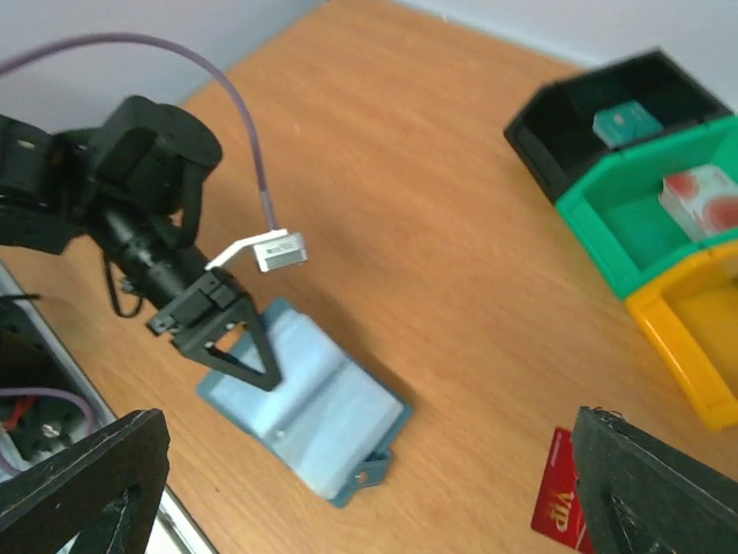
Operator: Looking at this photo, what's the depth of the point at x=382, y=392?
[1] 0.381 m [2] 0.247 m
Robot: 1
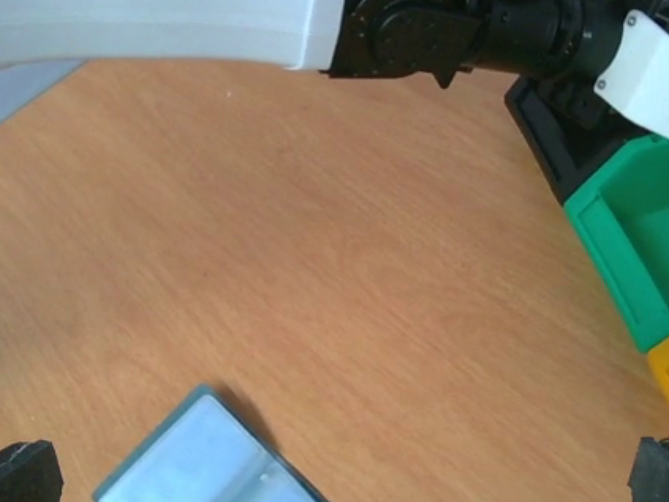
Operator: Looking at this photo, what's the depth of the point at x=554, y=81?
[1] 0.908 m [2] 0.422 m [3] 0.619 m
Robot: 2
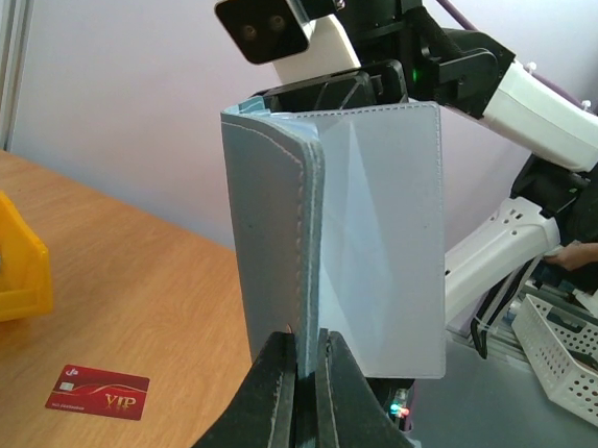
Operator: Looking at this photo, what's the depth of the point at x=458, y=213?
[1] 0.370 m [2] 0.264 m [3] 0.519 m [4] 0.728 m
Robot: 4
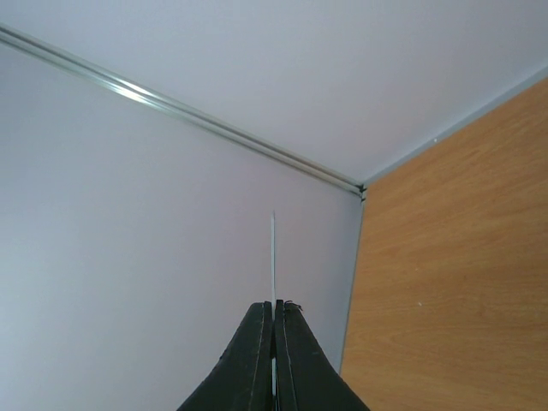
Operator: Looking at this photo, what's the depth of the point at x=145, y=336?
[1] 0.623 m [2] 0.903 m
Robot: 1
